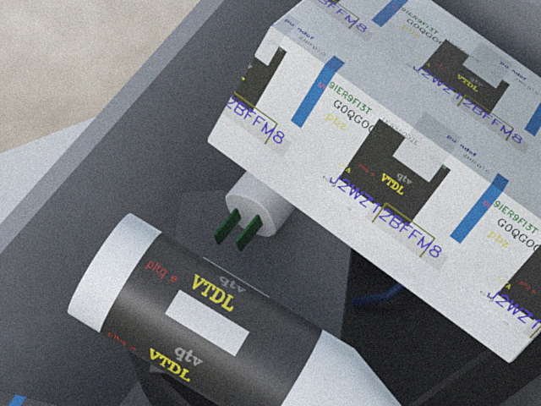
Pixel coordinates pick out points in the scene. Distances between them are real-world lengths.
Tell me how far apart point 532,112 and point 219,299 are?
0.157m

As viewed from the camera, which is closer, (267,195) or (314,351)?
(314,351)

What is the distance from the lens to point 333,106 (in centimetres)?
45.5

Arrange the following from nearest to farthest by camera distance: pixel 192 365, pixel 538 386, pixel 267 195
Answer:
pixel 192 365, pixel 267 195, pixel 538 386

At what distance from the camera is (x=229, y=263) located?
54.4cm

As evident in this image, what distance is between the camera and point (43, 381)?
22.56 inches

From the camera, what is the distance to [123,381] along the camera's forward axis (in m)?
0.636

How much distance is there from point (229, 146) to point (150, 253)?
6.1cm

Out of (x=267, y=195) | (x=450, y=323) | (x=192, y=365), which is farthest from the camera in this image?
(x=450, y=323)

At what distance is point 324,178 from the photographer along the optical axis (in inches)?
18.63

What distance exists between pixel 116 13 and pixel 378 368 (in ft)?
1.858

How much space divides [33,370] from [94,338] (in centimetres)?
4.2

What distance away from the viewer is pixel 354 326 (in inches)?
22.73

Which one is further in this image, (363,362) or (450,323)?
(450,323)

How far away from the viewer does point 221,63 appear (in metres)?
0.584

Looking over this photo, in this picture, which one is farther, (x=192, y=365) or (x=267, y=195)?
(x=267, y=195)

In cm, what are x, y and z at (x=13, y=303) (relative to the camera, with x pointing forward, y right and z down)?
(52.8, -11.6, 4.5)

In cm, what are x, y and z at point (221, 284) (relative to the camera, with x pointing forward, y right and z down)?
(45.6, -1.9, 3.2)

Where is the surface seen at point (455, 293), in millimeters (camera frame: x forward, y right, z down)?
(472, 75, 37)

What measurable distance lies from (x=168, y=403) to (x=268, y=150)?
0.135 meters

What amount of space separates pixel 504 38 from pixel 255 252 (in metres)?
0.157

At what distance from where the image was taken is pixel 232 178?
0.640m

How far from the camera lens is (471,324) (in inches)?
18.73
